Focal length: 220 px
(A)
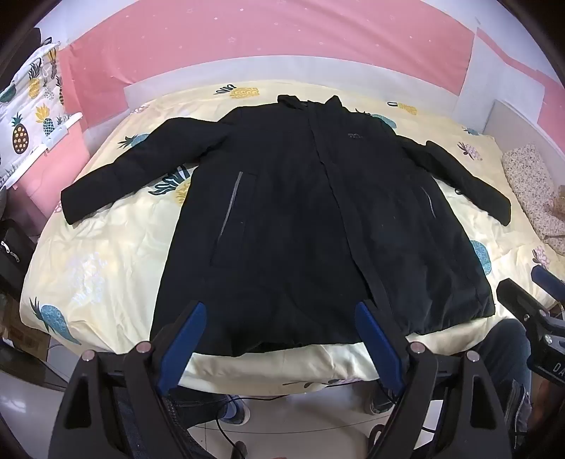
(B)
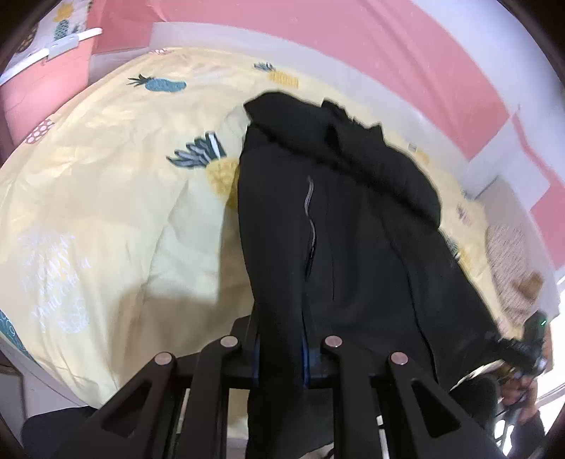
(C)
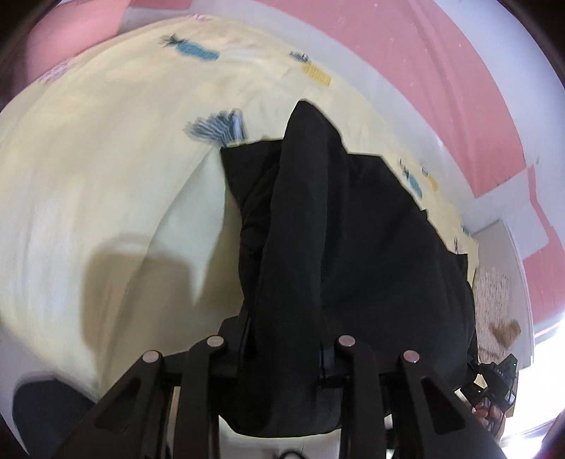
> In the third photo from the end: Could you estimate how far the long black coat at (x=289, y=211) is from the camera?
approximately 11.8 inches
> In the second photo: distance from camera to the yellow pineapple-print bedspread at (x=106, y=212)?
approximately 6.8 inches
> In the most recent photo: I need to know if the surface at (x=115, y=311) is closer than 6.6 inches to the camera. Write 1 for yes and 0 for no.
1
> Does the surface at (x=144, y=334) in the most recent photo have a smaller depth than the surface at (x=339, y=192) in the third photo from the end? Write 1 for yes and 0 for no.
1
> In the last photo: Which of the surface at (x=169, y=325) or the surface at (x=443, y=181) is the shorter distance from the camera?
the surface at (x=169, y=325)
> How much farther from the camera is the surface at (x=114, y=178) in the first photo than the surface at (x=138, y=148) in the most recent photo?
7.0 inches
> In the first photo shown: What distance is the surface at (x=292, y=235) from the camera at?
approximately 10.7 inches
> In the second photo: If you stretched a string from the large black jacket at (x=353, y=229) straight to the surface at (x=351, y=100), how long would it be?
approximately 28.9 inches
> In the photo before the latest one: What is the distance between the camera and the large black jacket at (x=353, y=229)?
approximately 10.8 inches
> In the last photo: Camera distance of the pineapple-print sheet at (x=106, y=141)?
approximately 5.7 inches
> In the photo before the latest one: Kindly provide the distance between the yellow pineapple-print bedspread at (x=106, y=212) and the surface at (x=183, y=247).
approximately 3.9 inches
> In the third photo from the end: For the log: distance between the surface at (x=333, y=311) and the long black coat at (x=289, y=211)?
approximately 6.0 inches
